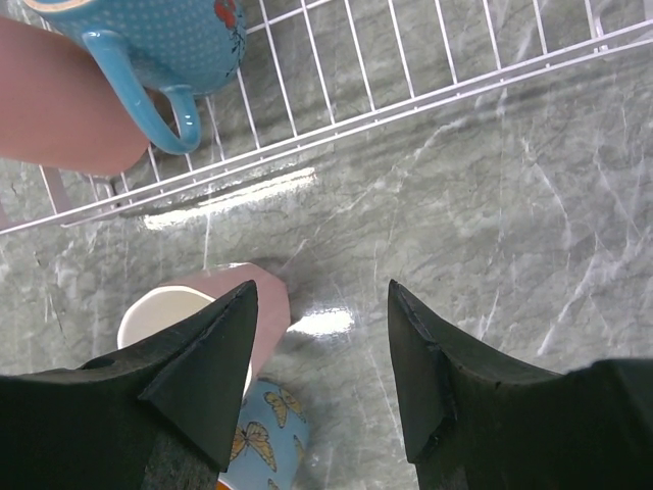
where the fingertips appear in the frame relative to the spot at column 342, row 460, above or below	above
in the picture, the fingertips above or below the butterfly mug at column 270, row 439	above
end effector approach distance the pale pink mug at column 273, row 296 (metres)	0.07
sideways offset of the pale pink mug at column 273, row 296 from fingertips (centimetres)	4 left
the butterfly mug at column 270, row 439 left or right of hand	left
